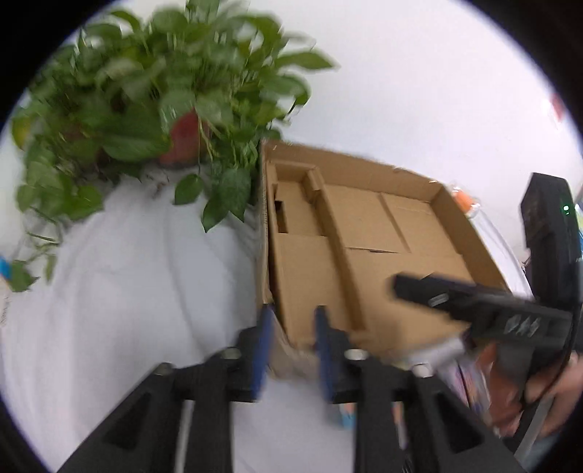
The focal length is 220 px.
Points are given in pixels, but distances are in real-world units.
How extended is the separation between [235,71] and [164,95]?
13.4 centimetres

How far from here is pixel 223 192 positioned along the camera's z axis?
277 millimetres

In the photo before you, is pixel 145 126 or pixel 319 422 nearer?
pixel 319 422

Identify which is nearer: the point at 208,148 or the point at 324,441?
the point at 324,441

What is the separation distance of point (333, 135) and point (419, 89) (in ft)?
0.909

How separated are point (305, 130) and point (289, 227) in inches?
14.17

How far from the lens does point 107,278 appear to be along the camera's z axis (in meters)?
0.206

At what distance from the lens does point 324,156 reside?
38.7 centimetres

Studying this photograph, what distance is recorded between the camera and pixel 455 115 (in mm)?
435

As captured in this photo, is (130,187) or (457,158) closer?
(130,187)

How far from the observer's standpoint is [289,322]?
0.540ft

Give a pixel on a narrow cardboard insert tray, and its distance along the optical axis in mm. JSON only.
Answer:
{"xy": [302, 269], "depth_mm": 228}

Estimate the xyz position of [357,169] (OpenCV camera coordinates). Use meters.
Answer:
(0.129, -0.159, 0.415)

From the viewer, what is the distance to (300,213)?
295 mm

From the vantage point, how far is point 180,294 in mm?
226

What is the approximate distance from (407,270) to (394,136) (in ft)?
1.333

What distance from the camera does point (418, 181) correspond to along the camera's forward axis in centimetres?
44.2

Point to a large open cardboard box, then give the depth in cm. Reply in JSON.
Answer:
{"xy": [408, 225], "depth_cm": 40.5}

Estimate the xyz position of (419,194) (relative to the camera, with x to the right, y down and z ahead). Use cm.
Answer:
(30.7, -13.3, 47.2)

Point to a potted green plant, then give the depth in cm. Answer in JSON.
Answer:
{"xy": [164, 98], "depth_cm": 17.1}
